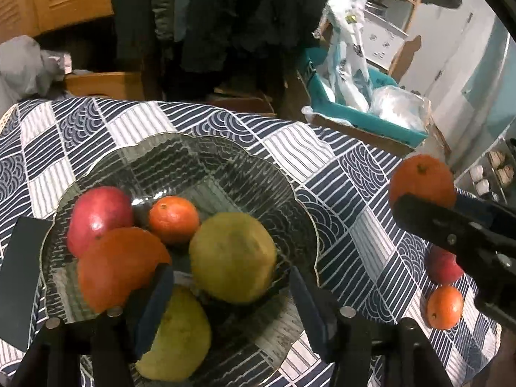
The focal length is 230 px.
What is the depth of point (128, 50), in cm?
40.5
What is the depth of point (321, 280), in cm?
19.3
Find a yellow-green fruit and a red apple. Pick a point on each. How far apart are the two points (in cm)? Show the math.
Yellow-green fruit: at (232, 252), depth ≈ 15.1 cm
Red apple: at (103, 209), depth ≈ 15.9 cm
Offset in the image plane ≈ 10.6 cm
Depth offset = 15.9 - 15.1 = 0.8 cm
Distance = sqrt(offset in the image plane^2 + depth offset^2) = sqrt(10.6^2 + 0.8^2) = 10.6 cm
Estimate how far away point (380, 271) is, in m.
0.222
